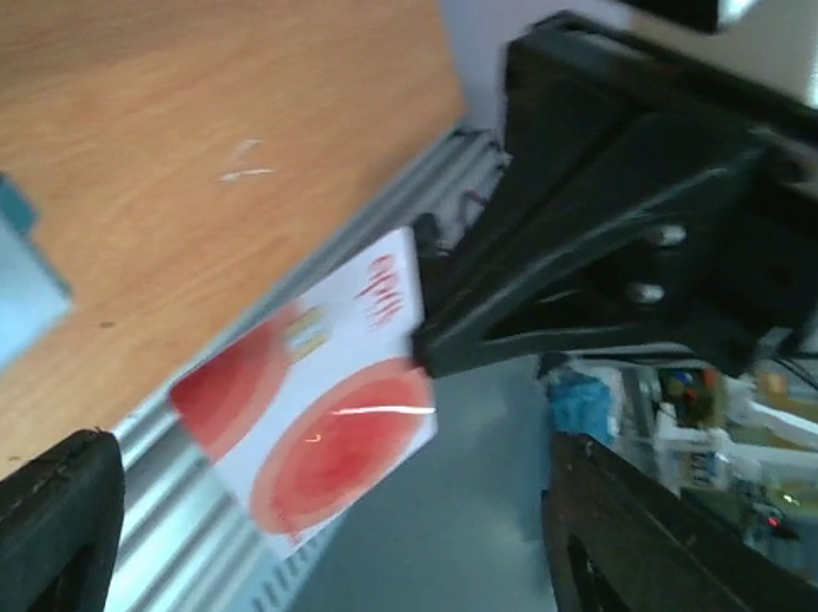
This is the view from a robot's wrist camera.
<question>teleop check: sideways distance from claw to the card?</question>
<answer>Left: 0.2 in</answer>
<question>Distance the end effector must still advance to come level with the card?</question>
<answer>Around 1.4 in</answer>
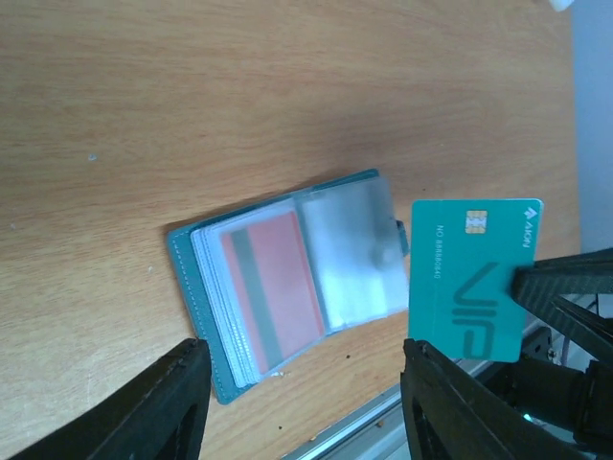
<question>teleop check: sideways distance from claw to the teal card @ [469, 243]?</question>
<answer>Right: 2.9 in</answer>
<question>Distance the end effector must still advance to come level with the teal card?</question>
<answer>Around 3.1 in</answer>
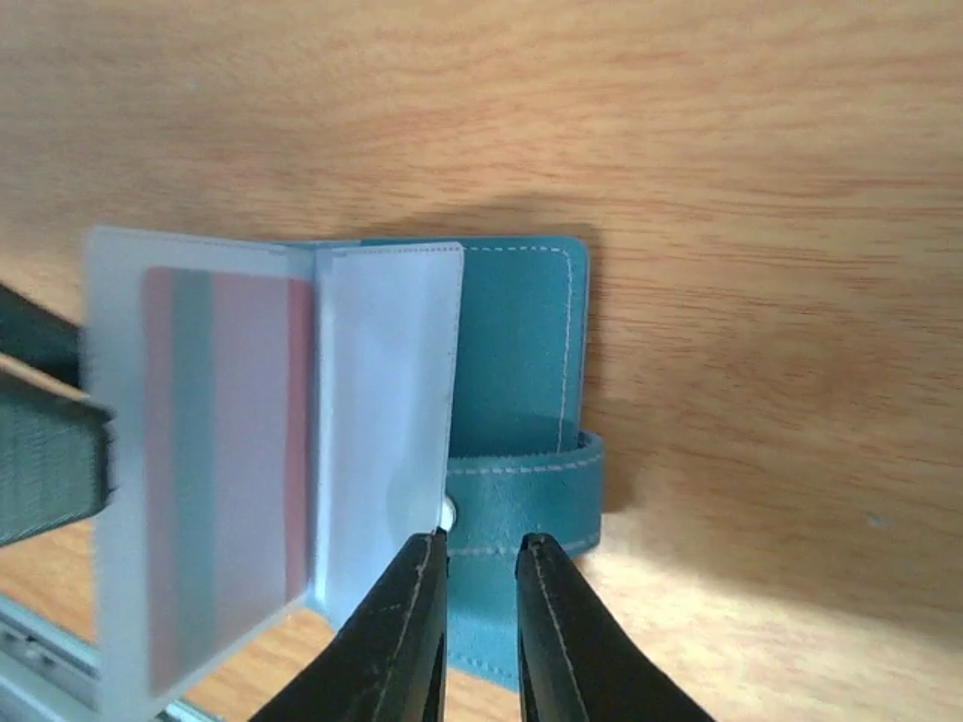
<question>teleop check: sideways distance from claw to the slate blue-grey bifold card holder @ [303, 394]?</question>
<answer>Left: 1.8 in</answer>
<question>Distance the end effector must still advance to come level with the slate blue-grey bifold card holder?</question>
<answer>Around 2.3 in</answer>
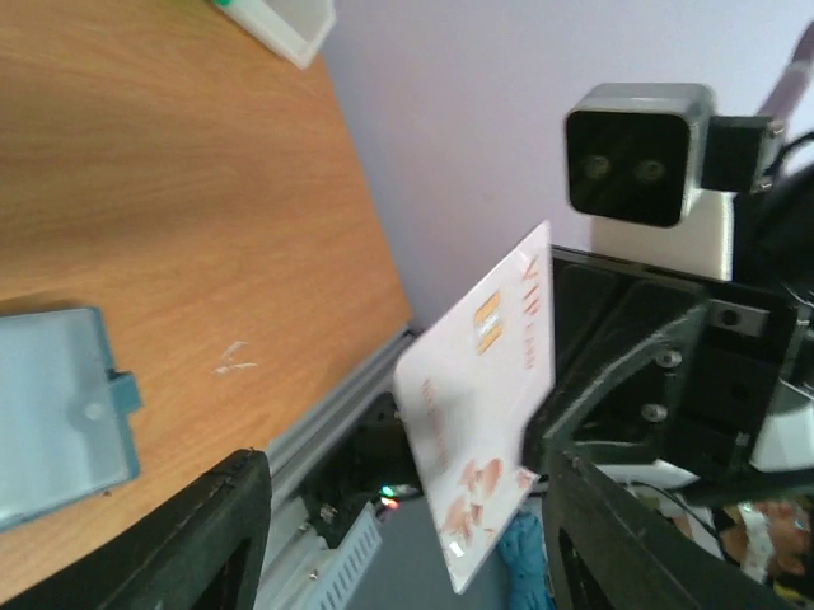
<question>teleop check: sideways distance from claw to the pale credit card?</question>
<answer>Right: 0.6 in</answer>
<question>Distance the end effector must still advance to come level with the pale credit card?</question>
<answer>Around 0.9 in</answer>
